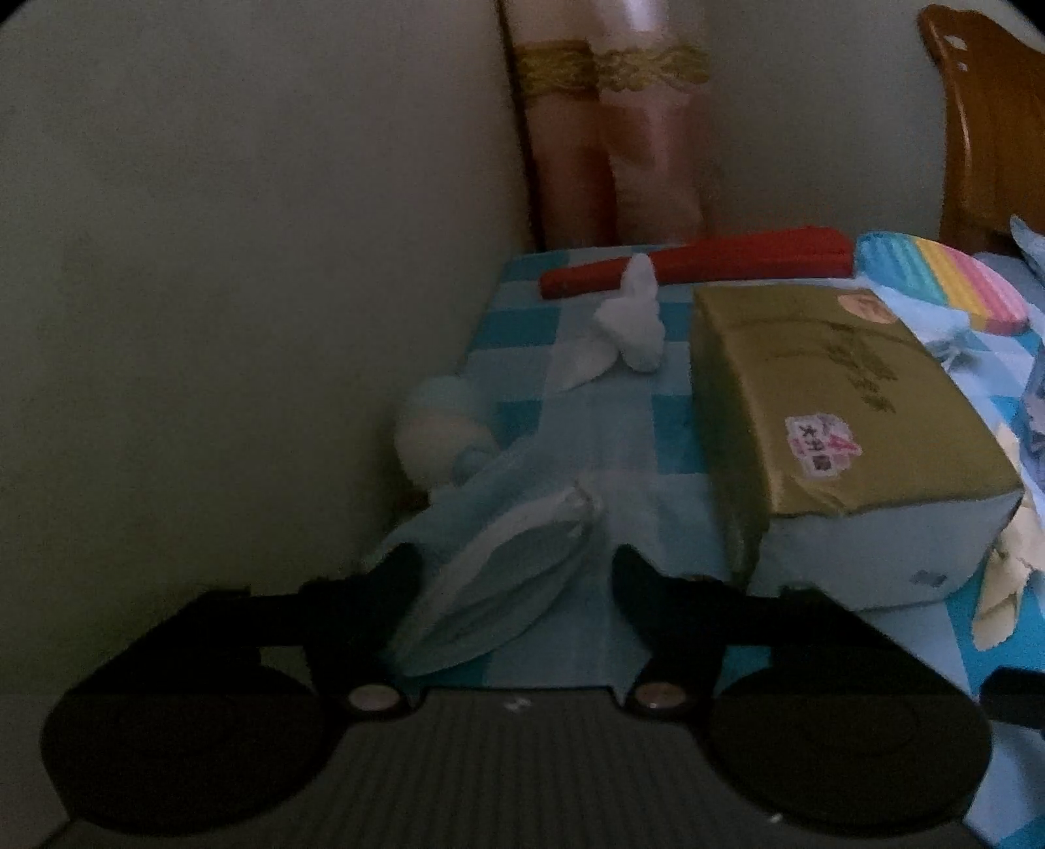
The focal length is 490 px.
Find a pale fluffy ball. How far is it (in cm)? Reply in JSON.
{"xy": [435, 435], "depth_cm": 17.9}
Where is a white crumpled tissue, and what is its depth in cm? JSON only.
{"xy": [627, 320], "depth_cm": 24.2}
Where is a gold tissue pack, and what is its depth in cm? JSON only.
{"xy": [843, 418], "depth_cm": 11.3}
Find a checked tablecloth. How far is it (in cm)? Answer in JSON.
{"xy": [588, 445], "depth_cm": 21.5}
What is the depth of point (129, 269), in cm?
7.6
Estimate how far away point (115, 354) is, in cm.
7.5
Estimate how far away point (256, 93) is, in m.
0.10
